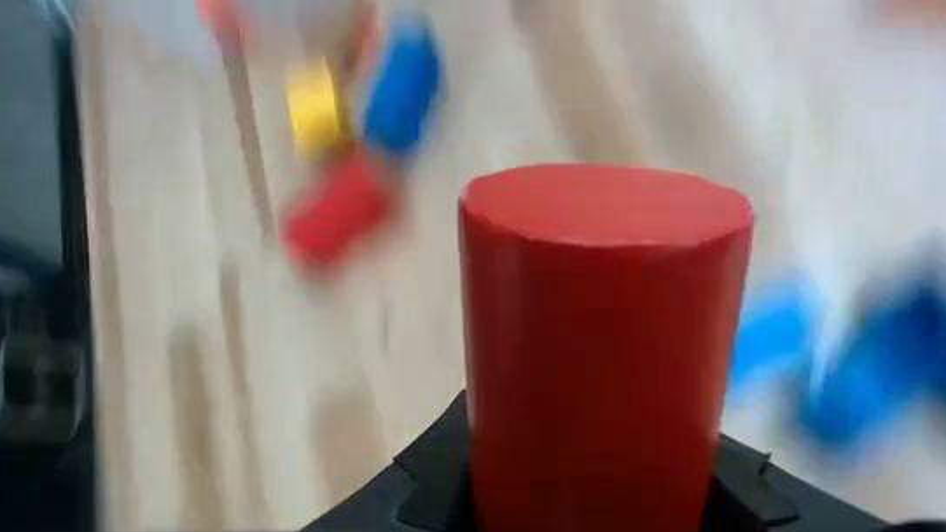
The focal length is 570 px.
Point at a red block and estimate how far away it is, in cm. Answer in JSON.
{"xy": [604, 378], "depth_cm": 5.6}
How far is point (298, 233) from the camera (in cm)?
30.1
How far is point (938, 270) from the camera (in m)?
0.238
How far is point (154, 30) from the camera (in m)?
0.418
